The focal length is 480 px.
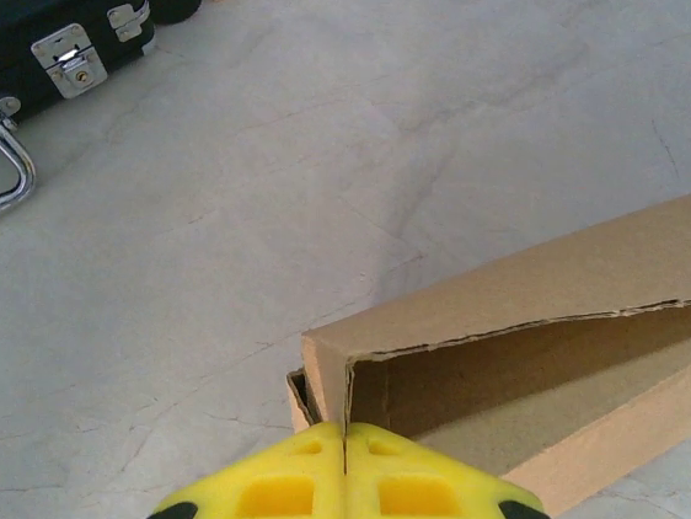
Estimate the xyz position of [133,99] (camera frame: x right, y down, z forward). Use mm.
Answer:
(-125, -94, 284)

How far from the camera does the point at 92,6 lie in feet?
0.779

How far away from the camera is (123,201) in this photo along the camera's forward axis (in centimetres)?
26.4

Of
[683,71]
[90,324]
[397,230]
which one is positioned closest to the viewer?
[90,324]

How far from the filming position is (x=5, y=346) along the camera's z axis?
0.234 metres

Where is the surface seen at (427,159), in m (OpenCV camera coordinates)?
(0.049, -0.060, 0.293)

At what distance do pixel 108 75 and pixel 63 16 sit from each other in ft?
0.186

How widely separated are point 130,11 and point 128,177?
86mm

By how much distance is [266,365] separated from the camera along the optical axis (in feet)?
0.803

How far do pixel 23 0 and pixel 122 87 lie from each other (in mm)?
68

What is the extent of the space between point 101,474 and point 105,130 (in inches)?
7.23

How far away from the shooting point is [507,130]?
1.002 ft

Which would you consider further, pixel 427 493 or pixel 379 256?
pixel 379 256

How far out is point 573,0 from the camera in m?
0.347

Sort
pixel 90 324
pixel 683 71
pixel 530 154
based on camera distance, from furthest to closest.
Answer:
pixel 683 71
pixel 530 154
pixel 90 324

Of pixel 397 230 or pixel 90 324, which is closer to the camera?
pixel 90 324

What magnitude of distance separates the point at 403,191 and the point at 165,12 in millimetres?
180

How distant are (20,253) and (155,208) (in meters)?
0.072

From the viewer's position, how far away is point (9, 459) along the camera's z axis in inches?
8.61

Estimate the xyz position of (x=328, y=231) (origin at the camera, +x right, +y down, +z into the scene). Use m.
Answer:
(-0.009, -0.015, 0.271)

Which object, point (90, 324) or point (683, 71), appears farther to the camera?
point (683, 71)

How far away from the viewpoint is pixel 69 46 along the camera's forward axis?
0.791 ft

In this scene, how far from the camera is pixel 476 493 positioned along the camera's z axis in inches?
2.54
